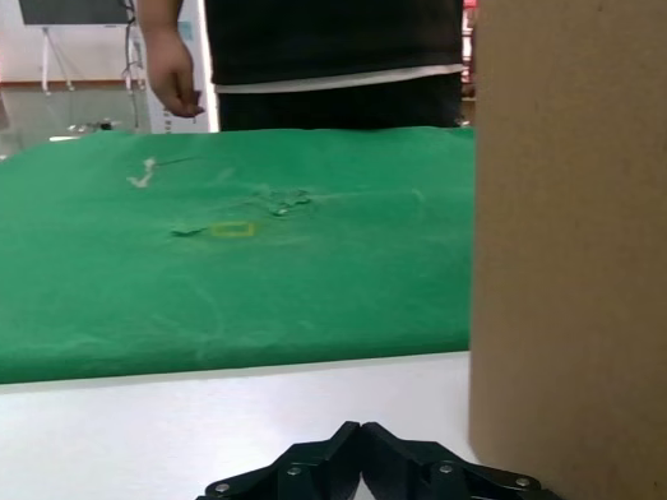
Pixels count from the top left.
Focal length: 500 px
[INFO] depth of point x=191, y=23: 2197 mm
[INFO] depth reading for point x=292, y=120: 666 mm
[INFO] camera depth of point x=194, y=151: 537 mm
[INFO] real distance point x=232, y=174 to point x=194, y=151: 101 mm
